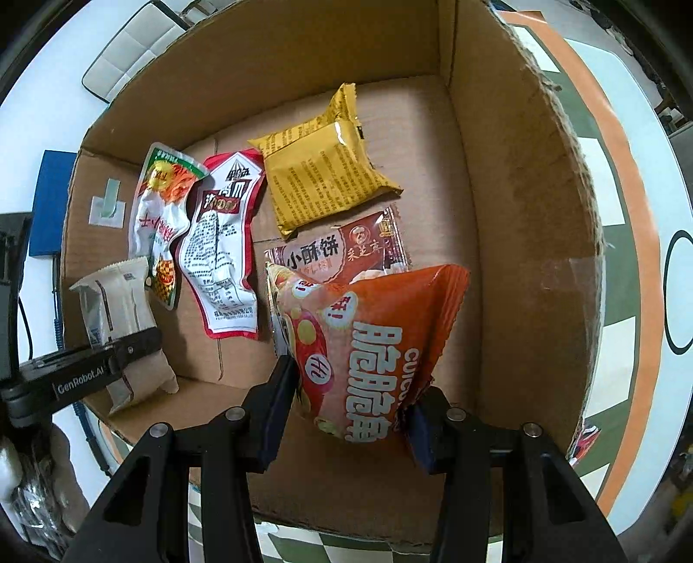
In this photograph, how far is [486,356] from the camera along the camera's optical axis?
143 millimetres

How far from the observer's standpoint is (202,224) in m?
0.179

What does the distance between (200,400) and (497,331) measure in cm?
20.9

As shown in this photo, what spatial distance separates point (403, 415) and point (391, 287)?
0.159 feet

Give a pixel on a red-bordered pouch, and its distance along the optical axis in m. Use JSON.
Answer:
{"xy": [225, 251], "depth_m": 0.174}

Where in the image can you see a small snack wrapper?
[583, 438]

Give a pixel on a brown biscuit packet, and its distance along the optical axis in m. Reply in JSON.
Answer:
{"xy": [342, 251], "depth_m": 0.153}

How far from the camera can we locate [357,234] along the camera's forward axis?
151 mm

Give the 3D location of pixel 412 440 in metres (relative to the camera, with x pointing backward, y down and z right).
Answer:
(-0.080, 0.051, 0.024)

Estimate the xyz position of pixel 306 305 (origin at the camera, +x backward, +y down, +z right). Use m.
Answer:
(-0.087, 0.004, -0.012)

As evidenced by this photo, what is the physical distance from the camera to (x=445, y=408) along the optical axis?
0.079 m

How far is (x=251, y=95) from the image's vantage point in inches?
5.83

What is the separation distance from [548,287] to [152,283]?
0.274 m

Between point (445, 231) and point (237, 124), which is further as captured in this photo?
point (237, 124)

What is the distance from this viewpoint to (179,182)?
171mm

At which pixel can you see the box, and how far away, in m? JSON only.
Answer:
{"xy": [529, 217], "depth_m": 0.081}

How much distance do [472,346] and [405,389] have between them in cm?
9.6

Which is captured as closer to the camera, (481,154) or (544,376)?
(544,376)

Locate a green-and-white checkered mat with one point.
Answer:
[620, 338]

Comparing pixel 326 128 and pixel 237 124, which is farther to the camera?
pixel 237 124

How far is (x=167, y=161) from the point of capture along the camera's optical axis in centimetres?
16.3

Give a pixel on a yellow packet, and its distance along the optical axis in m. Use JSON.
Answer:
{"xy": [325, 173], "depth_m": 0.141}

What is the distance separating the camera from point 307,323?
8.6 centimetres
